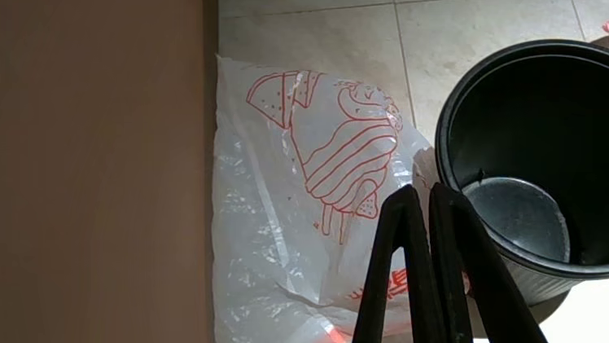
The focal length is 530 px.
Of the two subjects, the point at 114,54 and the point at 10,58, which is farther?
the point at 114,54

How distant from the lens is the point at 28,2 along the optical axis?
32.4 centimetres

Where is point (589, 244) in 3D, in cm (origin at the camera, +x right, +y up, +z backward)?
(37.0, -9.3, -64.4)

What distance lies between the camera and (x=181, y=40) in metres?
0.681

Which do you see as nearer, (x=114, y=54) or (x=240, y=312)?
(x=114, y=54)

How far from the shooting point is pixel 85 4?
0.406 meters

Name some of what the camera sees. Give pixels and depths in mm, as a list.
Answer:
- new bag (313, 170): 654 mm
- bin (571, 155): 643 mm

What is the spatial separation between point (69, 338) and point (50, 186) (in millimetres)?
84

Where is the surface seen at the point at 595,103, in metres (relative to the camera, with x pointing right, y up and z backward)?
(0.321, 0.076, -0.559)

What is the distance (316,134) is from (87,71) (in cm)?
31.1

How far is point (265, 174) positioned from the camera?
0.688 meters

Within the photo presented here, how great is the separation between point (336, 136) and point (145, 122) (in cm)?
22.4

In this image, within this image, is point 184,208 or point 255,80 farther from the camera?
point 255,80

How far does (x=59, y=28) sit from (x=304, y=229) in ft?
1.186

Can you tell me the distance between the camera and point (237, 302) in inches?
24.01

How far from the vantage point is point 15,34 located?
0.305 meters

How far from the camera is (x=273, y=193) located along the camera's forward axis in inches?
26.66

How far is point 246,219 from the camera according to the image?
661 millimetres
